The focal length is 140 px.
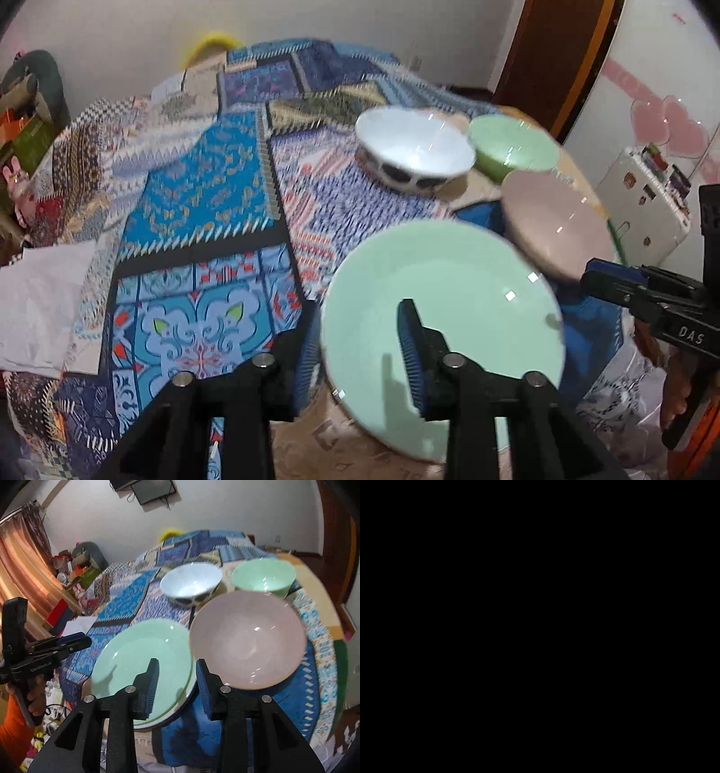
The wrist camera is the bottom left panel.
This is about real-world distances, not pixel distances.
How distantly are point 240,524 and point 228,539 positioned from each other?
1.00 metres

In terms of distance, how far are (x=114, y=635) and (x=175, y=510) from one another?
1440 millimetres

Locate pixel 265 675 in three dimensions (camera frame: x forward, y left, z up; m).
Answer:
(0.136, -0.107, -0.054)

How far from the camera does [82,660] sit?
1.064 feet

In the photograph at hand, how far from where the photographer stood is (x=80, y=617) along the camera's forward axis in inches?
30.01

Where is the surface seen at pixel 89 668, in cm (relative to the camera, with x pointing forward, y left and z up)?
(29.4, 21.9, -9.9)

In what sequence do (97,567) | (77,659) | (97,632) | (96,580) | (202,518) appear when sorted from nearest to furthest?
(77,659) < (97,632) < (96,580) < (202,518) < (97,567)

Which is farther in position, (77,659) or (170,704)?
(77,659)

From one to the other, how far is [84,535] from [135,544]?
77.4cm

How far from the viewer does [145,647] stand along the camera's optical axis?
245mm

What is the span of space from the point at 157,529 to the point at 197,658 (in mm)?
1581

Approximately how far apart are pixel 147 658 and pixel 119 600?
0.32 m

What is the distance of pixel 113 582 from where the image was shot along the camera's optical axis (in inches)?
36.19

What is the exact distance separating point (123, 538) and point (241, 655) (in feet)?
5.71

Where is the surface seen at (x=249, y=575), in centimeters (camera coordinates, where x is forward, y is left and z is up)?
(27.6, -17.4, 12.7)

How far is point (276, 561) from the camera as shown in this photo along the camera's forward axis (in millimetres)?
230

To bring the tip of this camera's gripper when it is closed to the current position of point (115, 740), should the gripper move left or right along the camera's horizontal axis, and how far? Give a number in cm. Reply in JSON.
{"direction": "left", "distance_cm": 2.6}

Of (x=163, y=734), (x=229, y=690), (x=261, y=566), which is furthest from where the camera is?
(x=261, y=566)

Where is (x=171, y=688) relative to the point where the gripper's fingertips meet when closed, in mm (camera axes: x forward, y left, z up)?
(45, 8, -41)

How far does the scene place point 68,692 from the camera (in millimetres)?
262

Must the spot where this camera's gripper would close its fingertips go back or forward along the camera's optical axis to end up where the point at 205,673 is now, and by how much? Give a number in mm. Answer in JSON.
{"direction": "back", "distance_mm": 37}

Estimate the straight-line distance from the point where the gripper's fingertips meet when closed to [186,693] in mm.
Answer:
49

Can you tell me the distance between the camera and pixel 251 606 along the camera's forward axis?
196mm

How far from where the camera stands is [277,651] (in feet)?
0.49

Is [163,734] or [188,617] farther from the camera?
[188,617]

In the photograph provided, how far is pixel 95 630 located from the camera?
1.320 feet

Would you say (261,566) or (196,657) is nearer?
(196,657)
